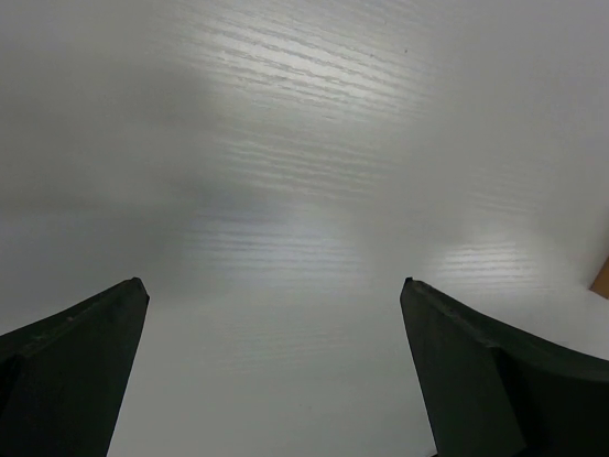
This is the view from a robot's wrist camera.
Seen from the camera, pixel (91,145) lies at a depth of 0.16 m.
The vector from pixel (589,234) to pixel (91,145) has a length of 0.31 m.
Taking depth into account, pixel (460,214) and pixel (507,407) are 0.18 m apart.
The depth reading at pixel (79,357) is 0.10 m.
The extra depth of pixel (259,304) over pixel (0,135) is 0.07 m.
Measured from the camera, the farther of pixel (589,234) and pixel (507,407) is pixel (589,234).
